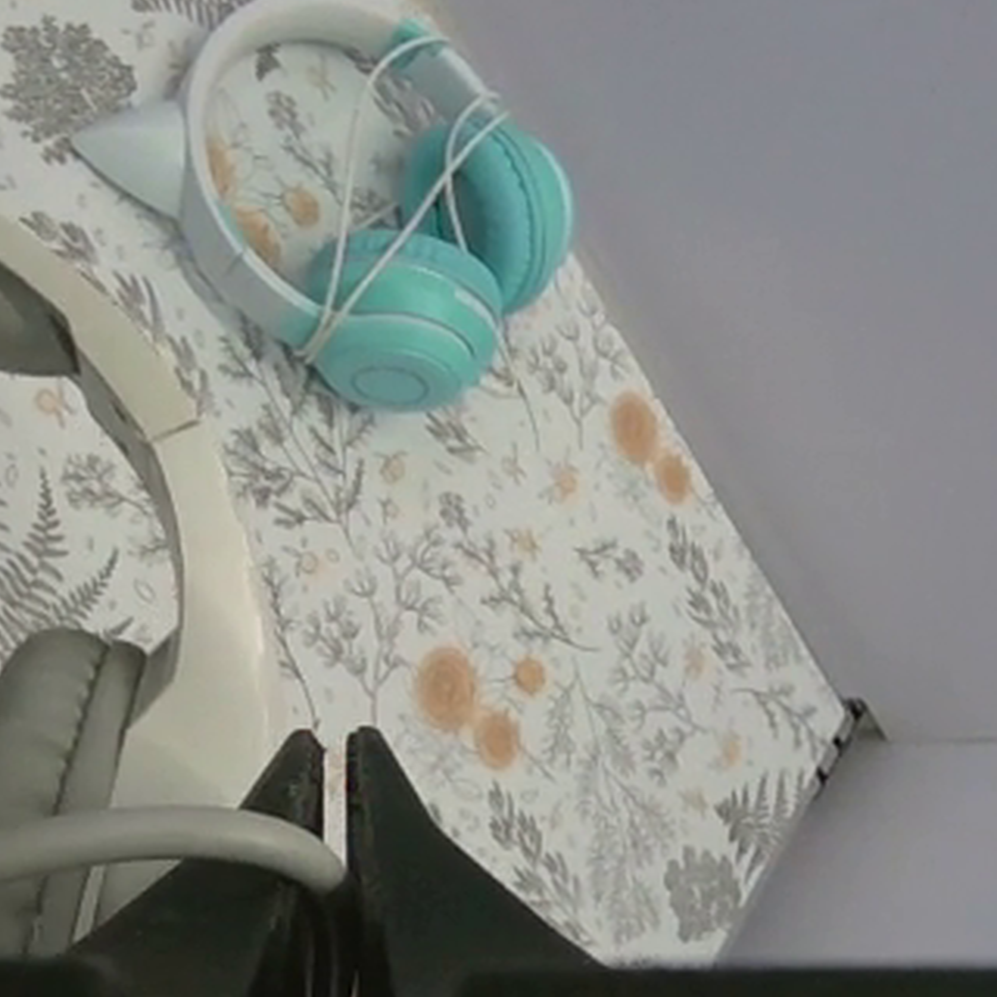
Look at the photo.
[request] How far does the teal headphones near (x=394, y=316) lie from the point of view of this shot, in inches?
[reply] 19.5 in.
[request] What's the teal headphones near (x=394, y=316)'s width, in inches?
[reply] 6.9 in.
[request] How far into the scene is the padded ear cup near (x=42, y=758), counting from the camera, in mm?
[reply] 170 mm.
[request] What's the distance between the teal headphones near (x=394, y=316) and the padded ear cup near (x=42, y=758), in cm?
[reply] 35.8 cm.
